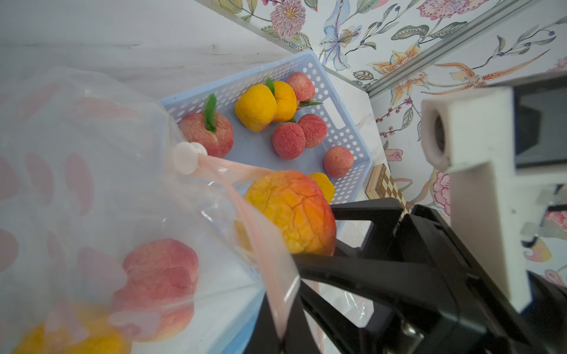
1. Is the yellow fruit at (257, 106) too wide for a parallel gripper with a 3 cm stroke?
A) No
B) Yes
B) Yes
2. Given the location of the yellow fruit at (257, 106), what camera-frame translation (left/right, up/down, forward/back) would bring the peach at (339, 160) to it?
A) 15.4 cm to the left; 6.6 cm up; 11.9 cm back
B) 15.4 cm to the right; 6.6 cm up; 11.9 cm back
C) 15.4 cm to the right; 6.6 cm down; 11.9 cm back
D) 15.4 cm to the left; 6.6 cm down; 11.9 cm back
A) 15.4 cm to the left; 6.6 cm up; 11.9 cm back
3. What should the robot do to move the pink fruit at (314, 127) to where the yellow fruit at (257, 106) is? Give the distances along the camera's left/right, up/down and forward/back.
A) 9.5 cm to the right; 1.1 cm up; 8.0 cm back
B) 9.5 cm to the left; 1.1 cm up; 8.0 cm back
B) 9.5 cm to the left; 1.1 cm up; 8.0 cm back
